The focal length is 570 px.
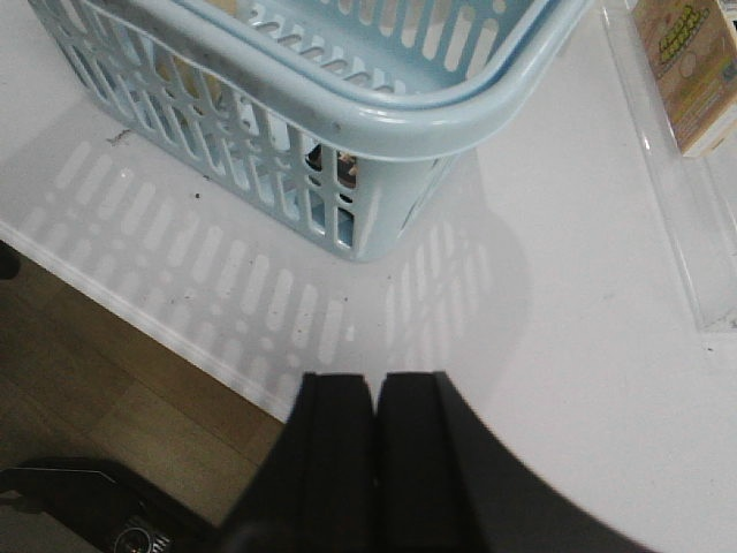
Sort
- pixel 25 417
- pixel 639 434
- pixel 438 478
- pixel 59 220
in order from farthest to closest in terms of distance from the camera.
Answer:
pixel 25 417 → pixel 59 220 → pixel 639 434 → pixel 438 478

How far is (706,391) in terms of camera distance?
0.364 m

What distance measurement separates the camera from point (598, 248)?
0.403m

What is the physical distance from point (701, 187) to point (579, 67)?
138 mm

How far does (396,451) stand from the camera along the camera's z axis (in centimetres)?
8.8

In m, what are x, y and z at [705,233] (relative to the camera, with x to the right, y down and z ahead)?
(0.248, -0.022, 0.416)

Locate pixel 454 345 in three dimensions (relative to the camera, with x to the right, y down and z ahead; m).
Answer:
(0.057, 0.052, 0.363)

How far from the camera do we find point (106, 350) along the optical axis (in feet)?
3.596

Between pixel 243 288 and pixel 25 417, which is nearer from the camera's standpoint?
pixel 243 288

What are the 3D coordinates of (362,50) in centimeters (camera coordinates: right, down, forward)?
(-0.2, -16.8, 44.9)

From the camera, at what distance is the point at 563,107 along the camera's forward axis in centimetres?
45.7

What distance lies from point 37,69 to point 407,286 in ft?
1.043

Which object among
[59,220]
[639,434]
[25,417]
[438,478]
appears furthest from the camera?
[25,417]

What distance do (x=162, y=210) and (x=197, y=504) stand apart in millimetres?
780

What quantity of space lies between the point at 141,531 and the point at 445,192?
872mm

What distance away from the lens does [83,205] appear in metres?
0.381

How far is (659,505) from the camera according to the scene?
33.1 centimetres

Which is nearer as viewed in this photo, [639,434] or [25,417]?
[639,434]

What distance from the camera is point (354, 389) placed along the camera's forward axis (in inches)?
4.18

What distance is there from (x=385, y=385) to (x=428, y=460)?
0.025m

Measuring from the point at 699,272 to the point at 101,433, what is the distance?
0.997m

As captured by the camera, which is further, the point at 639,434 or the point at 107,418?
the point at 107,418

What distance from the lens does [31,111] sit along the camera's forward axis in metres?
0.409
